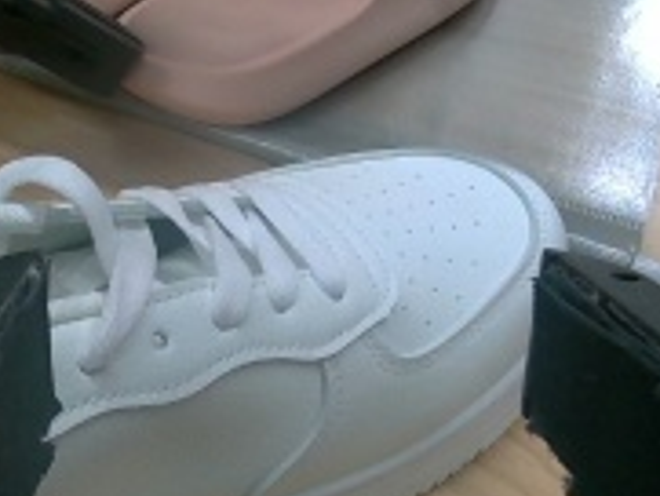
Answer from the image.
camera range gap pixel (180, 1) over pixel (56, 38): 7 centimetres
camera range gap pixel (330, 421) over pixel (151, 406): 4 centimetres
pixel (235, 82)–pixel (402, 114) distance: 8 centimetres
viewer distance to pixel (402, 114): 34 centimetres
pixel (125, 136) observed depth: 32 centimetres
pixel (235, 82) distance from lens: 30 centimetres
